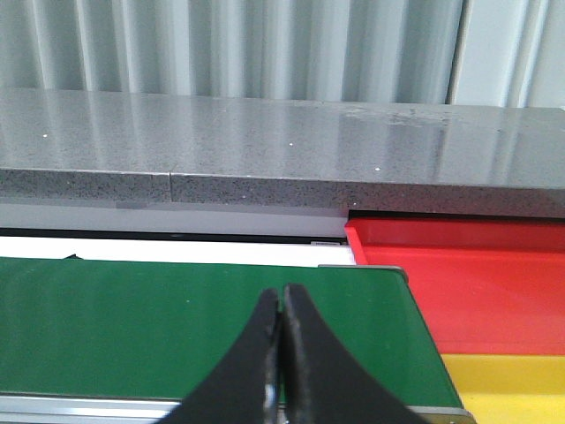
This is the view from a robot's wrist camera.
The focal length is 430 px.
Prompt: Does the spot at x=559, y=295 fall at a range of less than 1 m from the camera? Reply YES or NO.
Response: YES.

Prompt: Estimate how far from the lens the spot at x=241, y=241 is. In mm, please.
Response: 580

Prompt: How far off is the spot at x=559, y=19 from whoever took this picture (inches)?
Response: 36.8

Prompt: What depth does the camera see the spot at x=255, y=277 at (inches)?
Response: 14.4

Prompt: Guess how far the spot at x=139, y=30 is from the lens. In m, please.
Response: 0.947

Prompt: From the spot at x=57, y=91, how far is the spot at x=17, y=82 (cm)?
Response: 9.0

